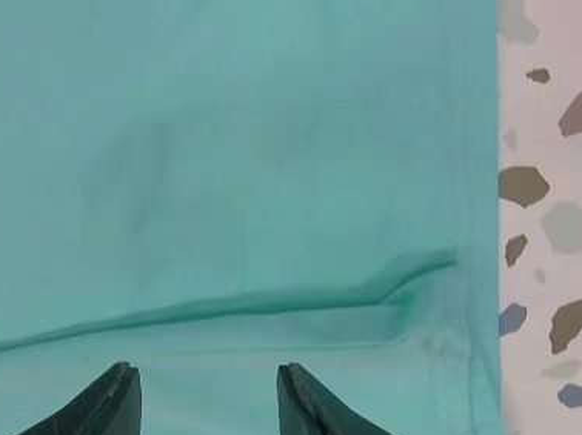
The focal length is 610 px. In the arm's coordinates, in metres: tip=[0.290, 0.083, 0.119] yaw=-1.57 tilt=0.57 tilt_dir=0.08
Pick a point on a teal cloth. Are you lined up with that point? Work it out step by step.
Teal cloth: pixel (194, 156)
Going straight down, the gripper lands at: (222, 267)
Gap right in the image ≈ -0.011 m
Gap up in the image ≈ 0.045 m
Image right, in the arm's axes = (cos(yaw), sin(yaw)) = (cos(-1.57), sin(-1.57)) = (0.001, -1.000)
Image up, in the arm's axes = (-sin(yaw), cos(yaw)) = (1.000, 0.001)
Move = gap right * image right + gap up * image up = -0.011 * (0.001, -1.000) + 0.045 * (1.000, 0.001) = (0.045, 0.011) m
New position = tip + move = (0.290, 0.083) + (0.045, 0.011) = (0.335, 0.094) m
Distance to move = sqrt(0.045^2 + 0.011^2) = 0.046 m
Lined up (within 0.02 m)? 0.046 >= 0.02, so no
